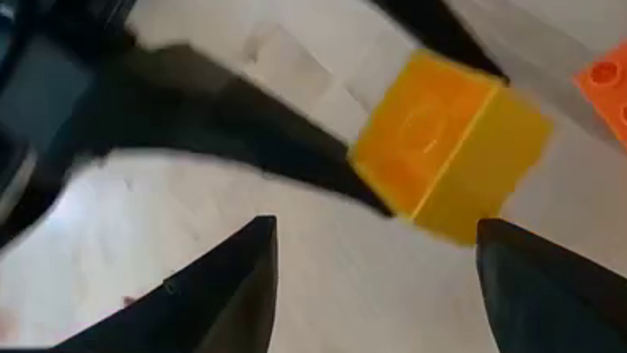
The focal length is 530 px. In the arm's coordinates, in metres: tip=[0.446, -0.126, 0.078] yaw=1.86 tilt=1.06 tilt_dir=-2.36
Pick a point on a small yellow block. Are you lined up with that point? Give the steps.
Small yellow block: pixel (447, 152)
Where the gripper would land, going straight down: (538, 311)
Gap right in the picture: about 0.019 m (as if seen from straight overhead; perspective puts the point's pixel left of the landing spot)
Gap up in the picture: about 0.012 m
Picture right, in the arm's axes = (cos(yaw), sin(yaw)) = (cos(1.86), sin(1.86)) = (-0.285, 0.958)
Picture up, in the arm's axes = (-sin(yaw), cos(yaw)) = (-0.958, -0.285)
Move = gap right * picture right + gap up * picture up = 0.019 * (-0.285, 0.958) + 0.012 * (-0.958, -0.285) = (-0.017, 0.015) m
Target = tip + move = (0.446, -0.126) + (-0.017, 0.015) = (0.429, -0.111) m
Distance to move = sqrt((-0.017)^2 + 0.015^2) = 0.023 m
Lined up (within 0.02 m)? 0.023 >= 0.02, so no
